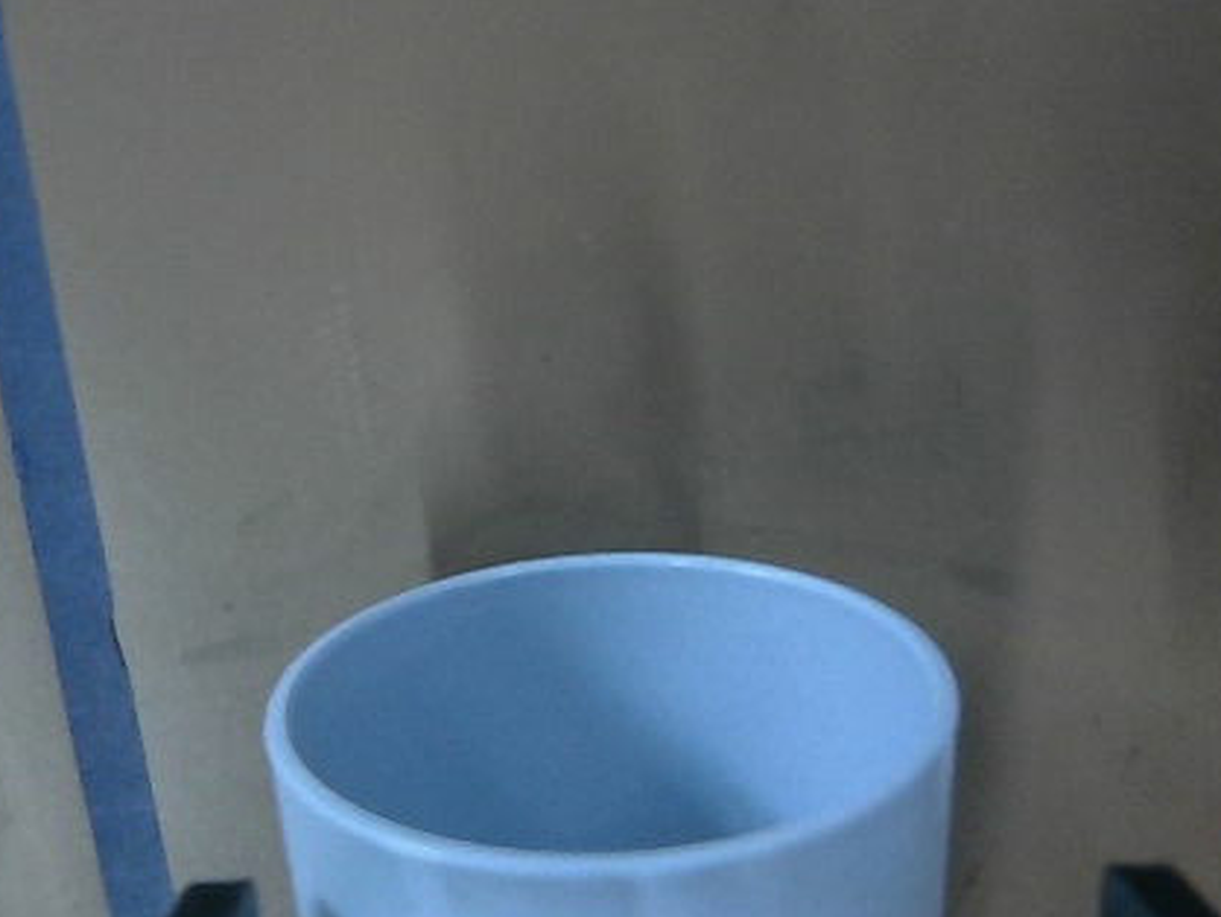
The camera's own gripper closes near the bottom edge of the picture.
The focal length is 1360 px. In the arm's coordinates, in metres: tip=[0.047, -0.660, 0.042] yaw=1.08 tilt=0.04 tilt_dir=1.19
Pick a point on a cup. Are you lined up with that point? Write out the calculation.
Cup: at (611, 804)
Where the gripper would land: (670, 901)
Error right in the image ≈ -0.005 m
Error up in the image ≈ -0.001 m
Image right, in the arm's axes = (cos(yaw), sin(yaw)) = (cos(1.08), sin(1.08)) = (0.471, 0.882)
Image up, in the arm's axes = (-sin(yaw), cos(yaw)) = (-0.882, 0.471)
Move = error right * image right + error up * image up = -0.005 * (0.471, 0.882) + (-0.001) * (-0.882, 0.471) = (-0.001, -0.005) m
Target = tip + move = (0.047, -0.660) + (-0.001, -0.005) = (0.046, -0.665) m
Length of the move = sqrt((-0.001)^2 + (-0.005)^2) = 0.005 m
Lined up (within 0.02 m)? 0.005 < 0.02, so yes
